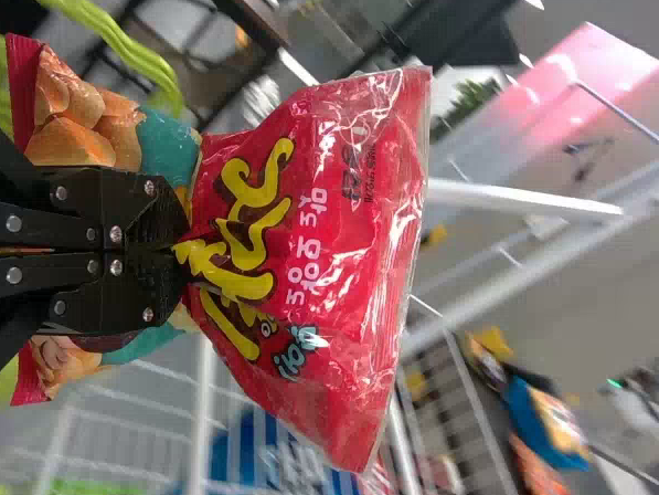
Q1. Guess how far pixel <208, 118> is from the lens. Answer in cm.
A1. ~133.1 centimetres.

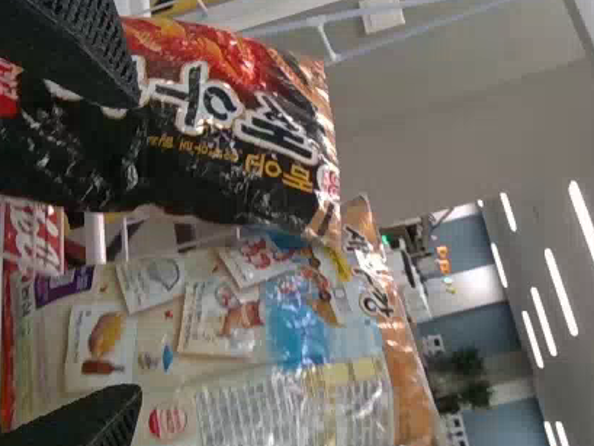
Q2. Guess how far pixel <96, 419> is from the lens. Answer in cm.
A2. ~13.9 centimetres.

